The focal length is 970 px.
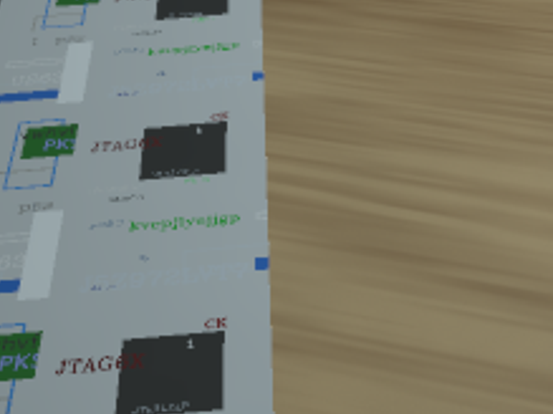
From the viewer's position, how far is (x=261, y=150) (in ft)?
1.07

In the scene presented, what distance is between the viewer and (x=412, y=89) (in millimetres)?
343

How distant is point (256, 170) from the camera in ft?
1.05

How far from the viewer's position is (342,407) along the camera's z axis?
9.83 inches

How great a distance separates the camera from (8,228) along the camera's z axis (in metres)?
0.31

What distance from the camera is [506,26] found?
1.197 ft

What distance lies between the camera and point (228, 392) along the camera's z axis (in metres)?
0.26
